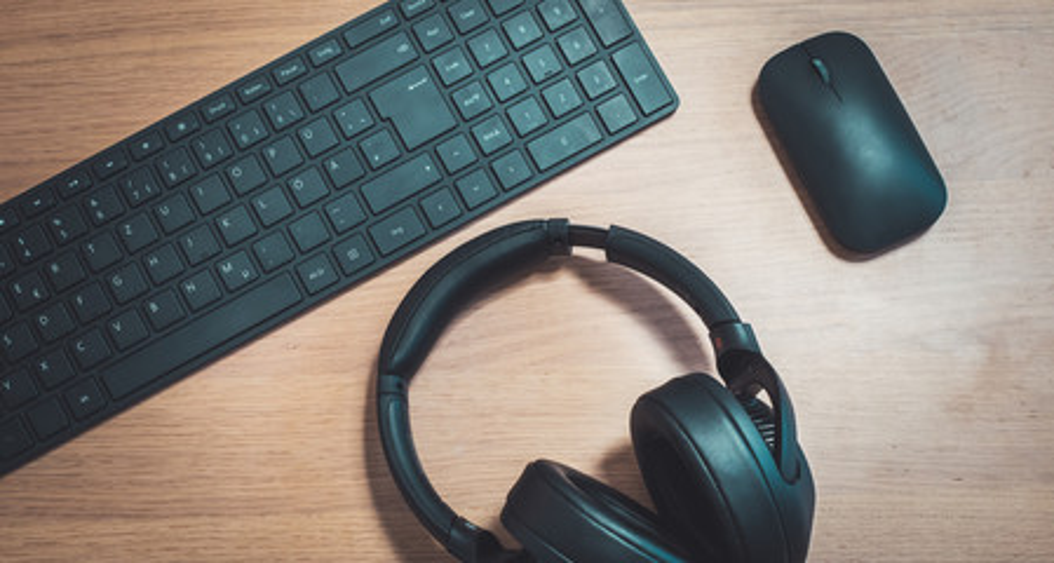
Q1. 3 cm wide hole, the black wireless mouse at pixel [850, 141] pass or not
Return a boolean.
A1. False

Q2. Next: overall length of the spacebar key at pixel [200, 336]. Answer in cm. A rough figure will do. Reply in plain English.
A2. Looks like 10 cm.

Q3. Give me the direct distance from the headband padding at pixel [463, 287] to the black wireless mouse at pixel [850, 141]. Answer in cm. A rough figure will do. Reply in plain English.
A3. About 18 cm apart.

